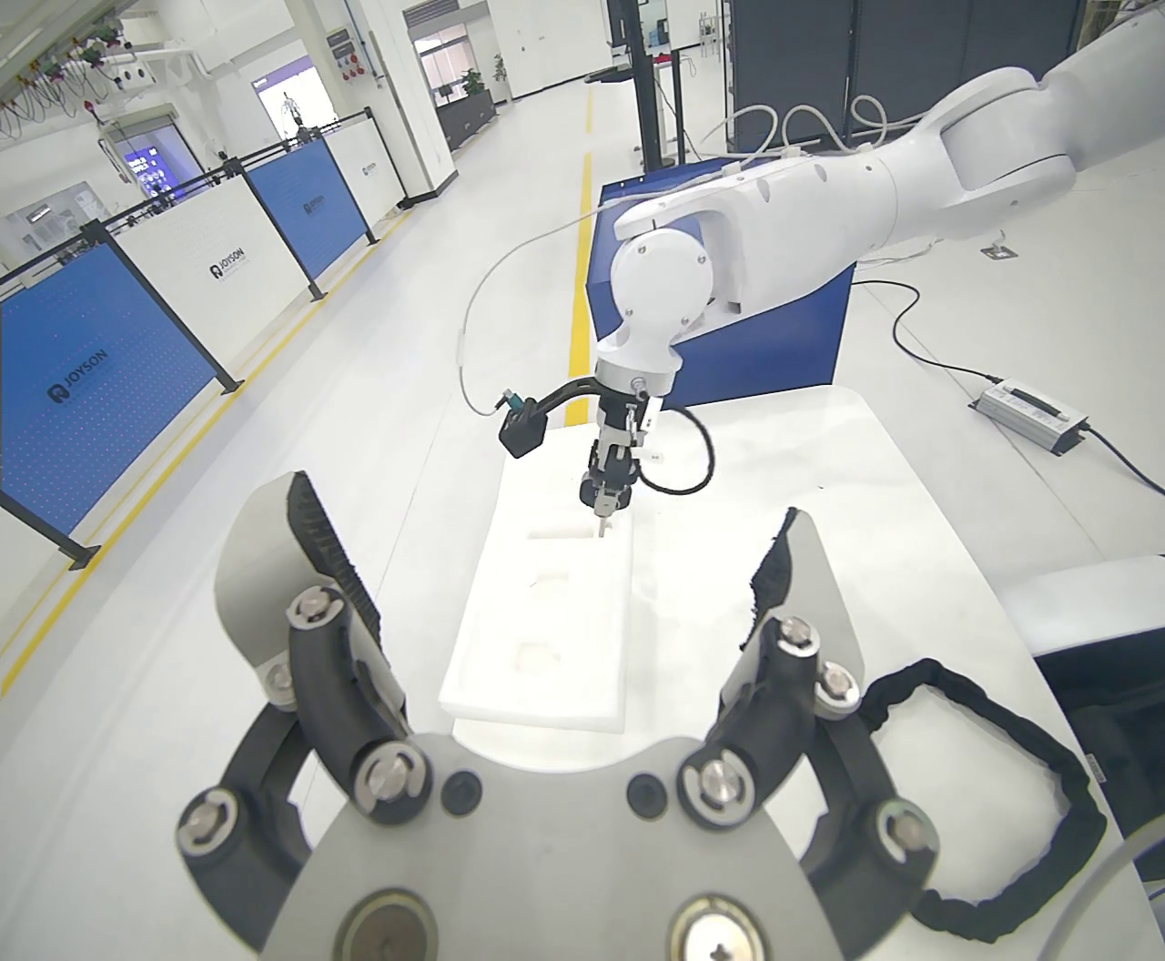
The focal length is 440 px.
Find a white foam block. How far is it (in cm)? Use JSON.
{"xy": [543, 622], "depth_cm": 51.8}
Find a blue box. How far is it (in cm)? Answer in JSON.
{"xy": [783, 348], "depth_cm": 73.9}
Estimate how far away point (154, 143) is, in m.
4.554
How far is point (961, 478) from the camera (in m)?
1.178
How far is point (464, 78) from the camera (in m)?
5.766
